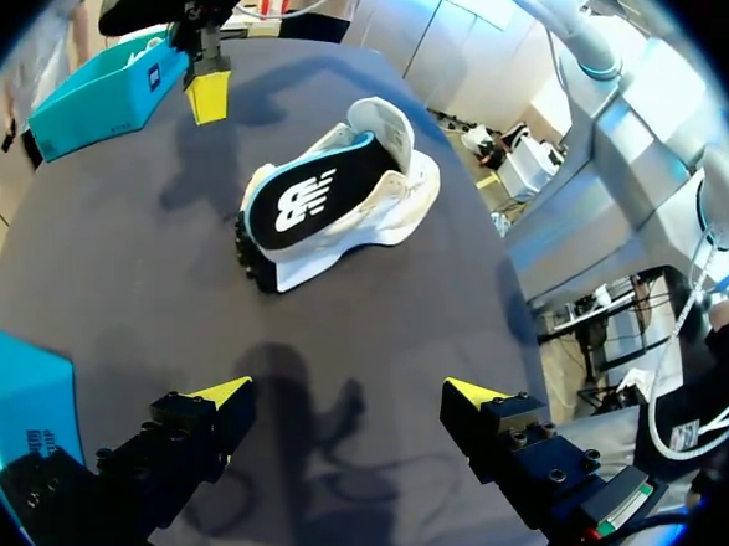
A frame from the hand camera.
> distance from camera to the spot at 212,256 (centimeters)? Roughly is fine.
25 centimeters
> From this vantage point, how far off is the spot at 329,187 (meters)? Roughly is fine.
0.19 meters
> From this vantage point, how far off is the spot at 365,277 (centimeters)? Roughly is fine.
30 centimeters
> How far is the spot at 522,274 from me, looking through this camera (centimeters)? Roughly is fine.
68 centimeters
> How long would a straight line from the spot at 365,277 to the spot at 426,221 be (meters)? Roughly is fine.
0.14 meters
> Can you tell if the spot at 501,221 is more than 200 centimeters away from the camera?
no
